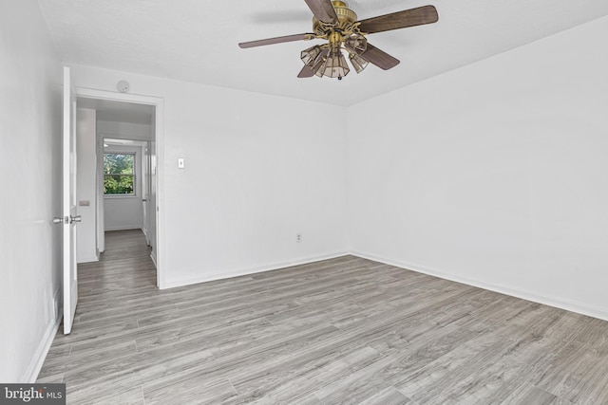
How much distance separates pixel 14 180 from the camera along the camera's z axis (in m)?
1.57

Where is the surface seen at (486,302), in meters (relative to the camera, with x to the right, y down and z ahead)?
(1.75, 0.96, 2.98)

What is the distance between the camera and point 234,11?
7.45ft

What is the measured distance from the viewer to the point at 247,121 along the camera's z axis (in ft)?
13.5

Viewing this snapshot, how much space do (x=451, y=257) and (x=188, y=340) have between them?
2.97 meters

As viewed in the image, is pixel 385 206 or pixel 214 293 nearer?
pixel 214 293

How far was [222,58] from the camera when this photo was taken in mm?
3053

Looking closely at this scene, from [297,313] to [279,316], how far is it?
17 cm

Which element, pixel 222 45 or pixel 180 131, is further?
pixel 180 131

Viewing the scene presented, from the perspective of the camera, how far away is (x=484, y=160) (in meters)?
3.31

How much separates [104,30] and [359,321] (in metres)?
3.16

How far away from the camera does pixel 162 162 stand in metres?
3.58

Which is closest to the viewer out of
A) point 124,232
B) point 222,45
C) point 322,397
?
point 322,397

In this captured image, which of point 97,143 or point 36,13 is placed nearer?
point 36,13

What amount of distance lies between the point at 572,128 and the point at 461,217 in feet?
4.26

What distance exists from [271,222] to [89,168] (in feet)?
10.2

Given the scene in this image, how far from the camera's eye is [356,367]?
77.0 inches

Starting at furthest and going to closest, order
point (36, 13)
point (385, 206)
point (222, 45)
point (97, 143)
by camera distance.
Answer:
point (97, 143)
point (385, 206)
point (222, 45)
point (36, 13)

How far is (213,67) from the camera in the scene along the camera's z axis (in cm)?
328

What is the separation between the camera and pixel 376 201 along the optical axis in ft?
15.3

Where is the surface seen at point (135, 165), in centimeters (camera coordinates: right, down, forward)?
(-466, -102, 861)

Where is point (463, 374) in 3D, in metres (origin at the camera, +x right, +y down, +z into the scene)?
(0.96, 1.04, 1.88)

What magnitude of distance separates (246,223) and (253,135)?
1.18 metres
